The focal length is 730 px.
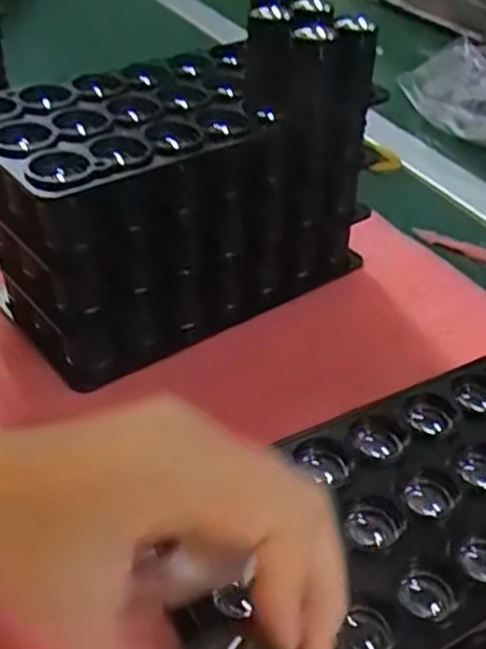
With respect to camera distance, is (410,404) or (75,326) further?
(75,326)

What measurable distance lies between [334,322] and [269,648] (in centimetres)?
26.5

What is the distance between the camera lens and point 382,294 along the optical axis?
0.43 m

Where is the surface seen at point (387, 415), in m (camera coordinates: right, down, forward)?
(0.060, 0.038, 0.294)

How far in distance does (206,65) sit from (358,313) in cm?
15.7

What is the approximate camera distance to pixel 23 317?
383 millimetres

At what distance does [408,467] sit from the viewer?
0.902 ft

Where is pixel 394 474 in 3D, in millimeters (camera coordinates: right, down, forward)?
(58, 58, 272)

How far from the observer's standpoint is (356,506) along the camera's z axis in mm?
261

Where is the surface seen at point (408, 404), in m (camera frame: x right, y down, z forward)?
(0.070, 0.033, 0.299)

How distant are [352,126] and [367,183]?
178mm

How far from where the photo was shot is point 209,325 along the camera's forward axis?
1.275 ft

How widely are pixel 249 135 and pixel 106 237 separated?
0.265 feet

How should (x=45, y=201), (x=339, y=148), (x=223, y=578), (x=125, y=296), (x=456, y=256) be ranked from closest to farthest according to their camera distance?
(x=223, y=578) → (x=45, y=201) → (x=125, y=296) → (x=339, y=148) → (x=456, y=256)

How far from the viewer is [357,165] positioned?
16.29 inches

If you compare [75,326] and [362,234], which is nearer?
[75,326]

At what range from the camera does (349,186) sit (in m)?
0.42

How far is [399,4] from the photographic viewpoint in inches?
34.70

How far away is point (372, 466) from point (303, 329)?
5.84 inches

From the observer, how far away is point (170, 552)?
202 mm

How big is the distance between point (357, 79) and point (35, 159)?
164 mm

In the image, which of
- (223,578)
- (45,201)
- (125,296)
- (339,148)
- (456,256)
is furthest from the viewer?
(456,256)

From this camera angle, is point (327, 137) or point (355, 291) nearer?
point (327, 137)
